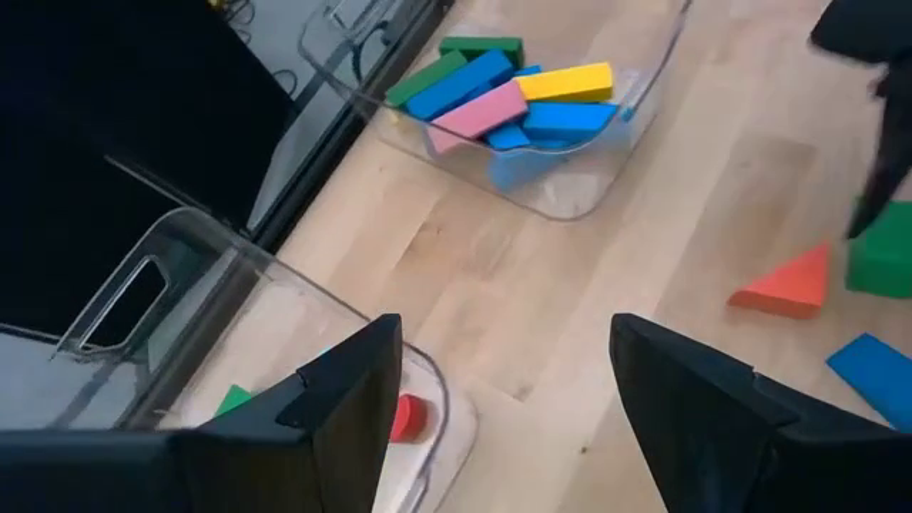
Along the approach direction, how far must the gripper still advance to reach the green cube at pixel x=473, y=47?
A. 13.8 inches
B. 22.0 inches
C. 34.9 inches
A. 13.8 inches
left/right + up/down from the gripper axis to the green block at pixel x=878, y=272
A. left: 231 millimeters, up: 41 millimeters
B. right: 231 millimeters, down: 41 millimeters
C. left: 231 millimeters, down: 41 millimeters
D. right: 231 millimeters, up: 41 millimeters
B. right: 231 millimeters, down: 41 millimeters
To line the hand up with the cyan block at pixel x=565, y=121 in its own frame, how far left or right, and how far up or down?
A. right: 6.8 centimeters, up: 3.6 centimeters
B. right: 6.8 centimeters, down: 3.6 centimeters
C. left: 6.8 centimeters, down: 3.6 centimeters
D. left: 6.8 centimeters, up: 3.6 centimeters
A. right: 6.8 centimeters, up: 3.6 centimeters
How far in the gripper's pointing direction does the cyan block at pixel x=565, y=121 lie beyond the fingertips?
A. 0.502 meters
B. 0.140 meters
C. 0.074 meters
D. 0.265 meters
D. 0.265 meters
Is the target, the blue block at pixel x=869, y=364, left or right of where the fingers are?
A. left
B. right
B. right
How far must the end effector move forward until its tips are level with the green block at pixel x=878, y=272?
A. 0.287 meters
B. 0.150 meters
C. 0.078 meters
B. 0.150 meters
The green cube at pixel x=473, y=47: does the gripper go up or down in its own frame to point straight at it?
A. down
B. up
B. up
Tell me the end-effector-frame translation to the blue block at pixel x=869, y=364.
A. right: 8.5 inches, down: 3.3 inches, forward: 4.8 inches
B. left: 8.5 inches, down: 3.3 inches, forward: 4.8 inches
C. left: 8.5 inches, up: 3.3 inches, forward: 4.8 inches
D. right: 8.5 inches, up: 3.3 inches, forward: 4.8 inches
A. right: 8.5 inches, down: 3.3 inches, forward: 4.8 inches
